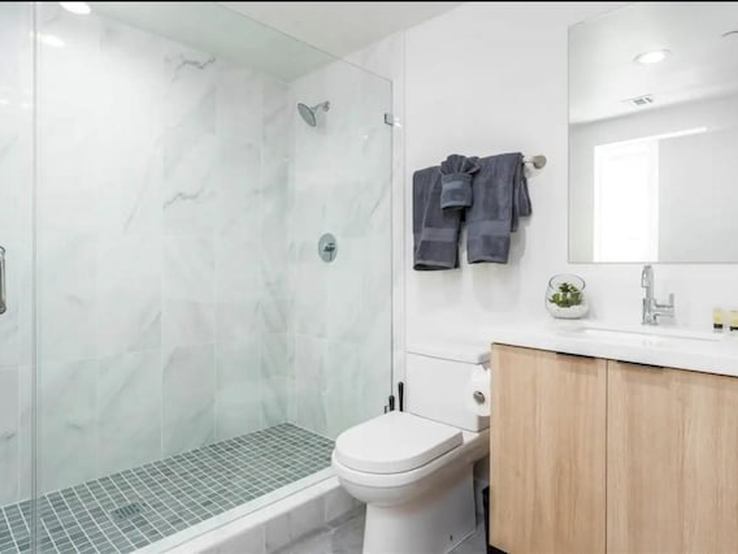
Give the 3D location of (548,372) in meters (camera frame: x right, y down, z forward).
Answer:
(0.53, 0.28, 1.32)

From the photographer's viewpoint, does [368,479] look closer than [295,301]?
Yes

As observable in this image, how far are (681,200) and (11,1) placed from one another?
1.75 meters

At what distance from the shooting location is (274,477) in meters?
1.95

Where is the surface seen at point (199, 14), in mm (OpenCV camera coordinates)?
(-178, -275, 480)

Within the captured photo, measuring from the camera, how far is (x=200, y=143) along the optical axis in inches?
80.2

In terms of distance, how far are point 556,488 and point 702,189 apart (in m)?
1.04

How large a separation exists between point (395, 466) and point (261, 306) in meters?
1.25

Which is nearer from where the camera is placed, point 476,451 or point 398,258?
point 476,451

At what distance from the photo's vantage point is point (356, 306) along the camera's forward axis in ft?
7.53

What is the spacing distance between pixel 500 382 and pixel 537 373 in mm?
131

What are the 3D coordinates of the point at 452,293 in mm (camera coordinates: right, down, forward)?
(382, 74, 2054)

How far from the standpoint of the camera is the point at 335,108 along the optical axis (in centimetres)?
214

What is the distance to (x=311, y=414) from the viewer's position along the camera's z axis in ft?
7.88

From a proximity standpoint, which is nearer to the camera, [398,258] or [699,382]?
[699,382]

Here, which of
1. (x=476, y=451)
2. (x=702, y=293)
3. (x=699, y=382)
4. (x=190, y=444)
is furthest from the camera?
(x=190, y=444)

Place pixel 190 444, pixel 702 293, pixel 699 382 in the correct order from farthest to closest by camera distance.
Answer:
pixel 190 444, pixel 702 293, pixel 699 382

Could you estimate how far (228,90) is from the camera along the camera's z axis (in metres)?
1.88

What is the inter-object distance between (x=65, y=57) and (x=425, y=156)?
4.59 feet

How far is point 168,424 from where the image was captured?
216 centimetres

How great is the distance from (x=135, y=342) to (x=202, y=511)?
32.2 inches

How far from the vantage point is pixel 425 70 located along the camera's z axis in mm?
1792

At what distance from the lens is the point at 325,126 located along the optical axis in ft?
7.23
